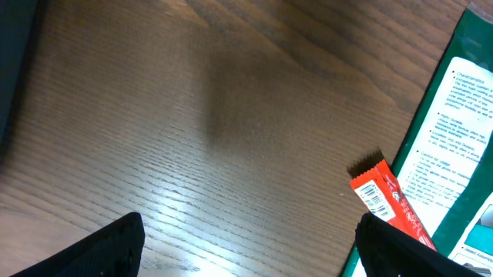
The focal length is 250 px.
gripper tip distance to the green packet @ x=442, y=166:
7.2 inches.
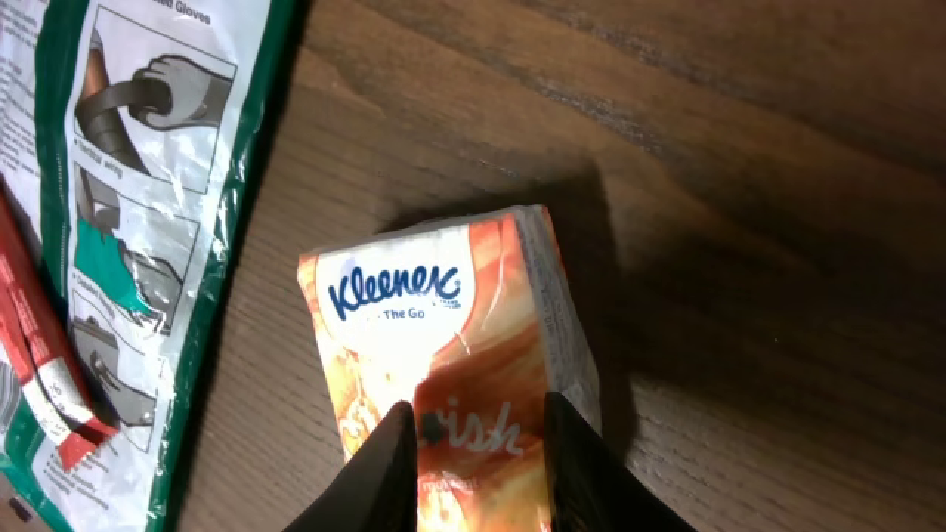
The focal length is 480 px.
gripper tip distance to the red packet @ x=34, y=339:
6.6 inches.
